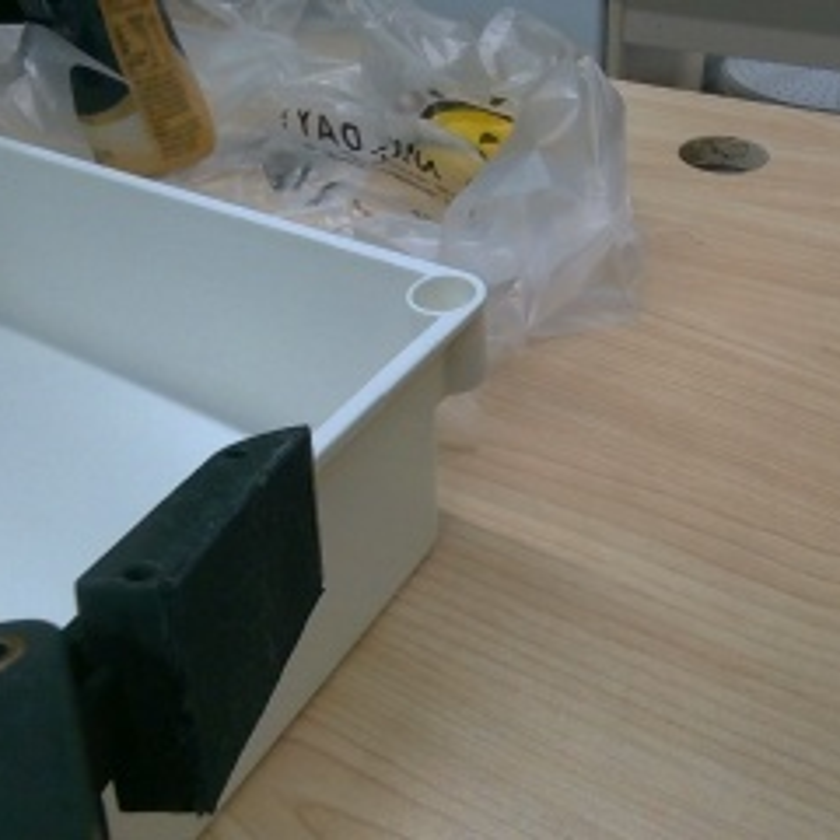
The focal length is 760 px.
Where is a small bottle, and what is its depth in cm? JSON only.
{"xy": [145, 117], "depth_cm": 31.8}
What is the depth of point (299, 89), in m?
0.392
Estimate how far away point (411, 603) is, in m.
0.213
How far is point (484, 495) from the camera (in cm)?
24.3
